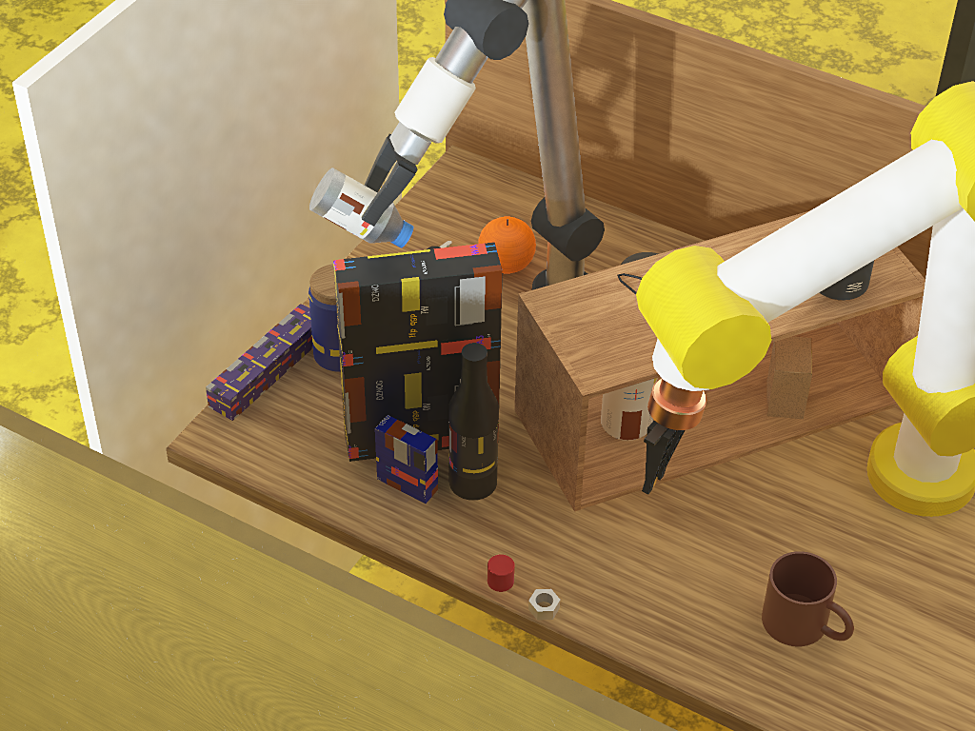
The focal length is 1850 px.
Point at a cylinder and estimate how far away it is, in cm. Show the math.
Pixel: (501, 573)
Endpoints: (501, 554), (501, 591)
Apparent size = 591 - 554 = 37 px
Physical size ≈ 4.4 cm
Distance from the camera = focal length × physical size / apparent size = 1850 × 4.4 / 37 = 220.0 cm
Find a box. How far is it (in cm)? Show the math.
Pixel: (413, 336)
Endpoints: (340, 357), (500, 346)
Apparent size = √((500 - 340)² + (357 - 346)²) = 160 px
Physical size ≈ 19.3 cm
Distance from the camera = focal length × physical size / apparent size = 1850 × 19.3 / 160 = 223.2 cm
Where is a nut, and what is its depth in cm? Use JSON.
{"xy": [547, 598], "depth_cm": 217.7}
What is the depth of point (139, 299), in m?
2.358
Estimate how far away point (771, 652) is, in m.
2.136
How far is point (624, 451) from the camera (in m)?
2.338
